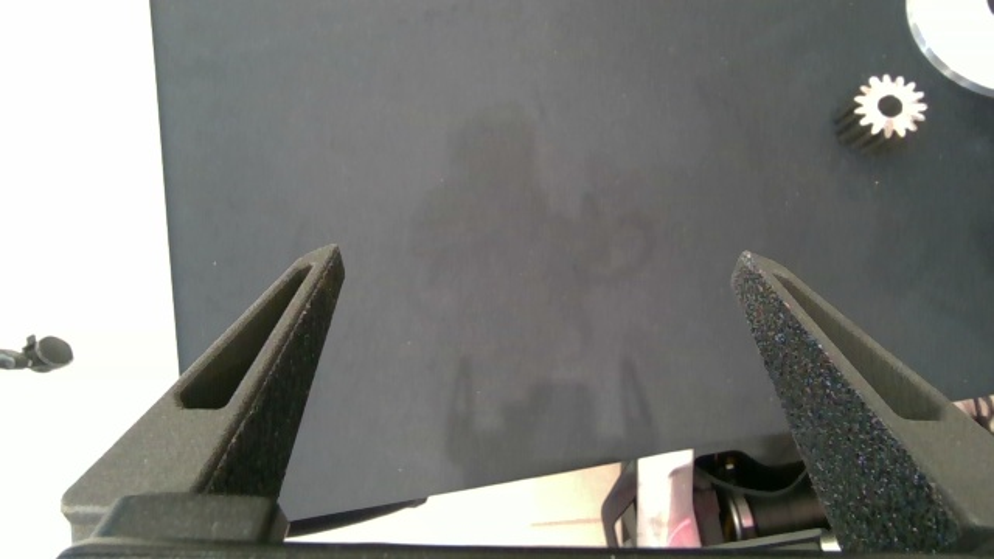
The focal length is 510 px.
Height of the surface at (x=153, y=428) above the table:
27.6 cm.
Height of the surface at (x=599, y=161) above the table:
0.0 cm.
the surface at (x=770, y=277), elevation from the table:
23.2 cm.
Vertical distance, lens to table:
34.6 cm.
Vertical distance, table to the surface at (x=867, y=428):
26.0 cm.
